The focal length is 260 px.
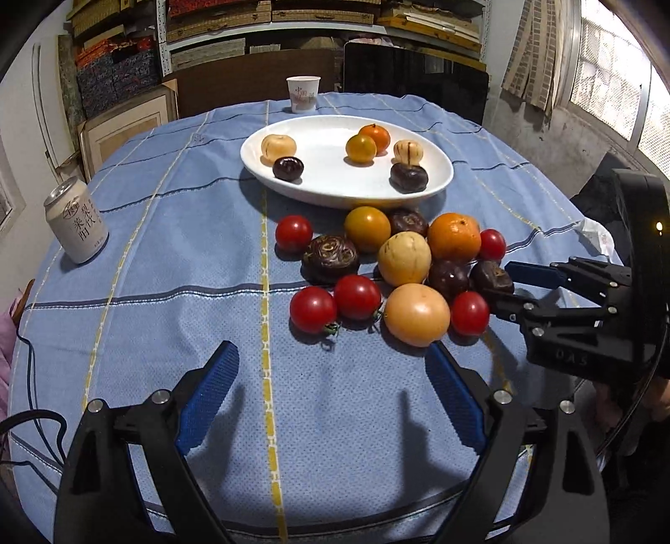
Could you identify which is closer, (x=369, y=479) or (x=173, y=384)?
(x=369, y=479)

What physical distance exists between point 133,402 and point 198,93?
1391 millimetres

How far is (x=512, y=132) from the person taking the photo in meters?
1.173

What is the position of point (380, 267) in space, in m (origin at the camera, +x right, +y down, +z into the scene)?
(0.035, -0.006, 0.182)

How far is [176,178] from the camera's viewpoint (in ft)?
0.970

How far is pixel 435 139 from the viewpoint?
39.0 centimetres

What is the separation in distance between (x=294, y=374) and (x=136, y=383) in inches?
4.53

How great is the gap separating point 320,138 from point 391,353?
0.319 metres

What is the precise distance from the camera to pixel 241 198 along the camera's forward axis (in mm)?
257

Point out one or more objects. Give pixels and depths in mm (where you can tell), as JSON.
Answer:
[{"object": "white plate", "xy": [435, 184]}, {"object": "black cable", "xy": [31, 360]}, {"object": "drink can", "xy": [76, 221]}, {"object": "paper cup", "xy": [303, 94], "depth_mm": 442}]

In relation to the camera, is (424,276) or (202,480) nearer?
(202,480)

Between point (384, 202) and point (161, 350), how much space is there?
0.682ft

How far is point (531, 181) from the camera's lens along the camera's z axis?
0.329m

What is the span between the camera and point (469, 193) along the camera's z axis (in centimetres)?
28.3

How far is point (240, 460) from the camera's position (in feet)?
0.353

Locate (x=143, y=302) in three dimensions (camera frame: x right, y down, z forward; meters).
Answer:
(-0.156, 0.022, 0.172)

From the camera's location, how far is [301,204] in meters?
0.252

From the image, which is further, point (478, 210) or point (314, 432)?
point (478, 210)
